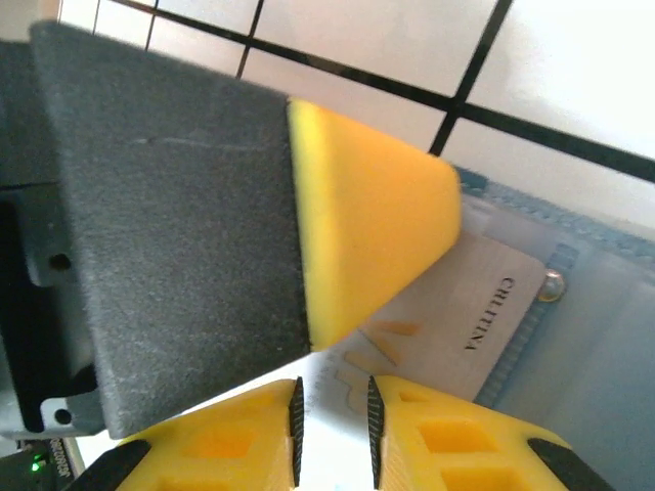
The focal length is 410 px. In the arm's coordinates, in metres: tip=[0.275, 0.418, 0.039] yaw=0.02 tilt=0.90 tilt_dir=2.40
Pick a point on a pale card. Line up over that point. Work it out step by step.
Pale card: pixel (460, 317)
Spot straight below the gripper: (399, 379)
Error right in the picture ~ 0.018 m
Error up in the picture ~ 0.018 m
Picture right, in the arm's axes = (cos(yaw), sin(yaw)) = (cos(0.02), sin(0.02)) = (1.000, 0.020)
Picture up, in the arm's axes = (-sin(yaw), cos(yaw)) = (-0.020, 1.000)
Move = error right * picture right + error up * picture up = 0.018 * (1.000, 0.020) + 0.018 * (-0.020, 1.000) = (0.018, 0.018) m
Target = tip + move = (0.275, 0.418) + (0.018, 0.018) = (0.293, 0.436) m
Length of the move = sqrt(0.018**2 + 0.018**2) = 0.025 m
Already lined up (within 0.02 m)? 0.025 >= 0.02, so no
